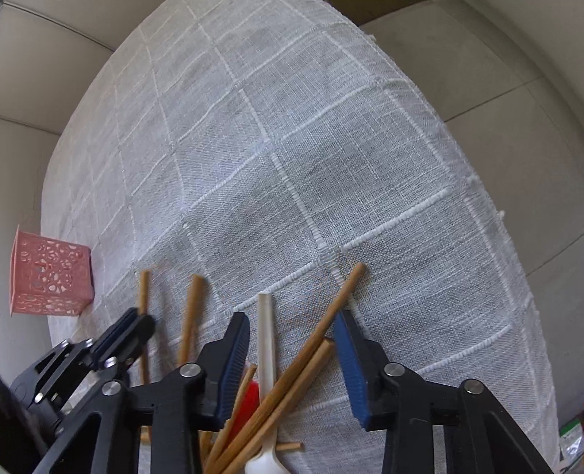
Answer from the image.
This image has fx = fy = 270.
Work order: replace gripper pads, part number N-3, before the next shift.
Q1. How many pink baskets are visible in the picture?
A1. One

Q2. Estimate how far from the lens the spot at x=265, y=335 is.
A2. About 13.7 cm from the camera.

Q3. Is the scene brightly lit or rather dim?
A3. Rather dim

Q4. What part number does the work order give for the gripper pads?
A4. N-3

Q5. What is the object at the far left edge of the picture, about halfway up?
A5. It is a pink container that looks like a small basket.

